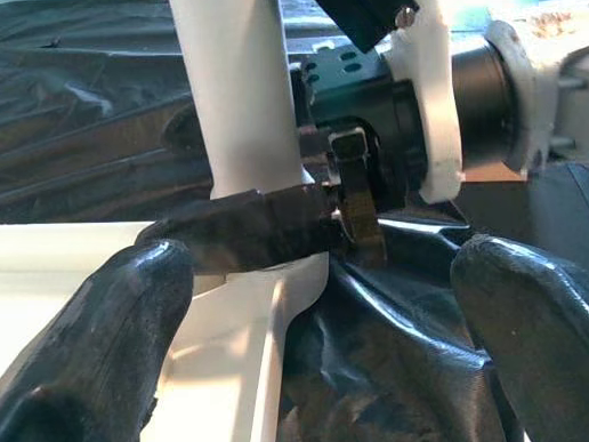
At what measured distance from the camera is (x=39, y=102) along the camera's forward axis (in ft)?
1.189

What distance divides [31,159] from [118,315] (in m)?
0.282

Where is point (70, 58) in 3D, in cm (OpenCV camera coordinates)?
(-20.4, -14.7, 41.3)

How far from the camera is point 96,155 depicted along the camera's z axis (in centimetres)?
30.4

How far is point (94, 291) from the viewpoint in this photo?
0.236ft

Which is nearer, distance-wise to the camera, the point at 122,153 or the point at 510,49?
the point at 510,49

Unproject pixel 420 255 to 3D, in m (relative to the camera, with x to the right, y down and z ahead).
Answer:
(0.063, 0.017, 0.232)

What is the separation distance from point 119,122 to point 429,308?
246 millimetres

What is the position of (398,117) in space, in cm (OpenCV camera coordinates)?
(3.2, -3.2, 14.2)

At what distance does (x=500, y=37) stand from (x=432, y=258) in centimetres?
11.5

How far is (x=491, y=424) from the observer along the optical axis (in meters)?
0.172

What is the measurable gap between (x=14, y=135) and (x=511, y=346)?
0.352 m

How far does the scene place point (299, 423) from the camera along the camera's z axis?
178mm

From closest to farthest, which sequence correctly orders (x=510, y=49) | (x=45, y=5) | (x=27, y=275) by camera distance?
1. (x=510, y=49)
2. (x=27, y=275)
3. (x=45, y=5)

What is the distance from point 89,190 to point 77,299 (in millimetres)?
227

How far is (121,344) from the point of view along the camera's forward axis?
0.068 meters

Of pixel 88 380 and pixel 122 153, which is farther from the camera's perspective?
pixel 122 153

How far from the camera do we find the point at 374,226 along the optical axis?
145mm

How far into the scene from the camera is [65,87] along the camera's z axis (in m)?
0.376

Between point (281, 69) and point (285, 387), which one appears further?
point (285, 387)

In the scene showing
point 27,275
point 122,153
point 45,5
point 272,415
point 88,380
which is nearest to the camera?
point 88,380

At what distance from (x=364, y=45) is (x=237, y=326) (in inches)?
4.66

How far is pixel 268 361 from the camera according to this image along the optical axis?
0.577ft
